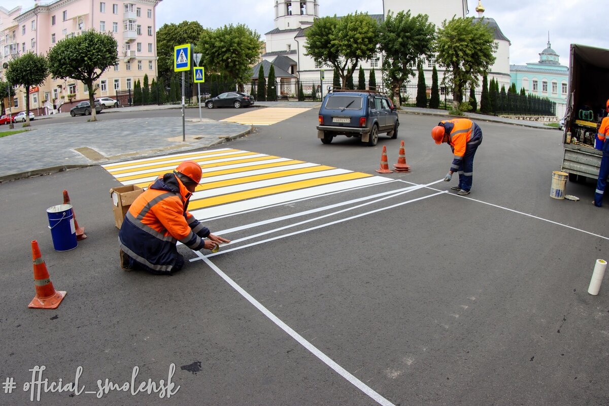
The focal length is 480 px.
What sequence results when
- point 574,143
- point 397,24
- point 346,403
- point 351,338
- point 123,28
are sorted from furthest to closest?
point 123,28 → point 397,24 → point 574,143 → point 351,338 → point 346,403

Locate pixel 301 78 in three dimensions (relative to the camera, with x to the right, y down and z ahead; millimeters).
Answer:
(-514, -19338, 75188)

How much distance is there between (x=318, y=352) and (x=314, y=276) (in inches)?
64.5

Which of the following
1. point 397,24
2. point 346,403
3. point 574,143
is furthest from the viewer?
point 397,24

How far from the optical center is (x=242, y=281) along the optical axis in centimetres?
559

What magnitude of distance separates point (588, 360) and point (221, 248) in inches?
175

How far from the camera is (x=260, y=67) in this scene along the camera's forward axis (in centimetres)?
4925

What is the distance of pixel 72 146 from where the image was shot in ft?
58.3

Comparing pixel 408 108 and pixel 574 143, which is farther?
pixel 408 108

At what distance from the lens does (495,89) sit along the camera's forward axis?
46594 mm

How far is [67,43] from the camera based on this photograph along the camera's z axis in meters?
30.2

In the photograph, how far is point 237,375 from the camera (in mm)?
3830

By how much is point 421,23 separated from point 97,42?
78.4 feet

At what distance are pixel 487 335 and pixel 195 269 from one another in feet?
11.2

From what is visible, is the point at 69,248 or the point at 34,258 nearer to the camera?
the point at 34,258

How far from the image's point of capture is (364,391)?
3.63 meters

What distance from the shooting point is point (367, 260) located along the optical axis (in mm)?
6230

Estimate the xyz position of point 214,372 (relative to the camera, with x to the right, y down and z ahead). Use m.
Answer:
(-0.72, 1.36, 3.88)

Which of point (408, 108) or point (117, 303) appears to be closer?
point (117, 303)

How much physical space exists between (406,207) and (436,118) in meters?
25.1

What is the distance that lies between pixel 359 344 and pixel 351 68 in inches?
1589

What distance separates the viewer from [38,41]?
74625 mm

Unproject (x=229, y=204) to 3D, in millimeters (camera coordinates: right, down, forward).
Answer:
(-1396, 33, 8938)
